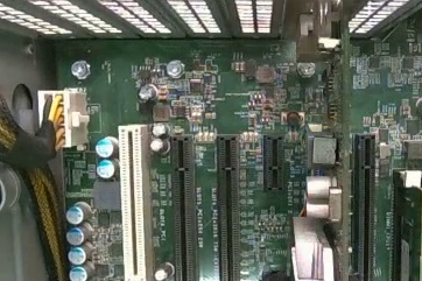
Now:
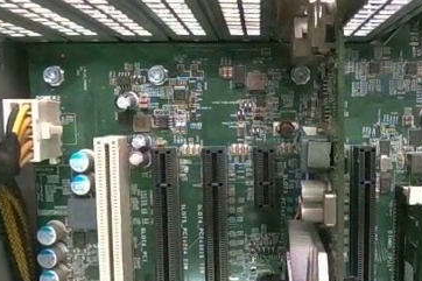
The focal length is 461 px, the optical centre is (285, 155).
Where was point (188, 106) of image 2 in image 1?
[203, 97]
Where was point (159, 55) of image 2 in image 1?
[176, 51]
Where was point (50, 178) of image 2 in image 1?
[77, 164]
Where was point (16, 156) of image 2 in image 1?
[53, 141]
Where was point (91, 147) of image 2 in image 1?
[115, 135]
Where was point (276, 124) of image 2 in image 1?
[284, 114]
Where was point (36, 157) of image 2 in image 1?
[68, 143]
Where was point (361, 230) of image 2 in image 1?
[362, 212]
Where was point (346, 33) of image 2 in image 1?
[349, 30]
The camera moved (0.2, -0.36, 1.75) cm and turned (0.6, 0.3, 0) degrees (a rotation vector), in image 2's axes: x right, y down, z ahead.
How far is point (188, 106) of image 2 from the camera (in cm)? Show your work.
Same point in image 1: (203, 97)
Lens distortion: small
Without the rotation = (203, 97) rotated by (-0.6, -0.3, 0) degrees = (201, 102)
Disparity in x = 201 - 188 = 13 px
Pixels from centre = 201 - 285 = -84 px
Depth = (focal length * move right - pixels from centre * move ahead) / disparity = (461 * 0.2 - (-84) * 1.75) / 13 = (92.2 - (-147)) / 13 = 239.2 / 13 = 18.4 cm
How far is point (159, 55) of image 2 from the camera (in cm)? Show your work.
Same point in image 1: (176, 51)
Lens distortion: small
Without the rotation = (176, 51) rotated by (-0.6, -0.3, 0) degrees = (174, 56)
Disparity in x = 174 - 159 = 15 px
Pixels from centre = 174 - 285 = -111 px
Depth = (focal length * move right - pixels from centre * move ahead) / disparity = (461 * 0.2 - (-111) * 1.75) / 15 = (92.2 - (-194.25)) / 15 = 286.45 / 15 = 19.1 cm
